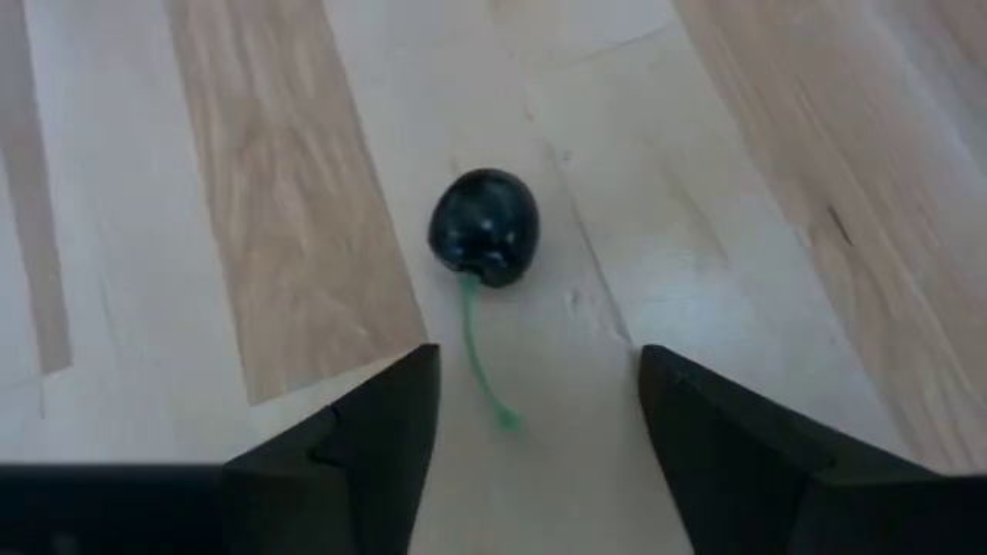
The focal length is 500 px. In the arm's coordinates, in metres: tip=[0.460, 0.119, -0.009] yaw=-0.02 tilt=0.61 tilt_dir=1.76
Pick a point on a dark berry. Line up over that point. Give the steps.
Dark berry: at (486, 225)
Spot straight below the gripper: (543, 365)
Gap right in the image ~ -0.010 m
Gap up in the image ~ 0.027 m
Image right, in the arm's axes = (cos(yaw), sin(yaw)) = (cos(-0.02), sin(-0.02)) = (1.000, -0.020)
Image up, in the arm's axes = (-sin(yaw), cos(yaw)) = (0.020, 1.000)
Move = gap right * image right + gap up * image up = -0.010 * (1.000, -0.020) + 0.027 * (0.020, 1.000) = (-0.009, 0.027) m
Goal = tip + move = (0.460, 0.119) + (-0.009, 0.027) = (0.451, 0.146) m
Length of the move = sqrt((-0.009)**2 + 0.027**2) = 0.028 m
Lined up already (within 0.02 m)? 0.028 >= 0.02, so no
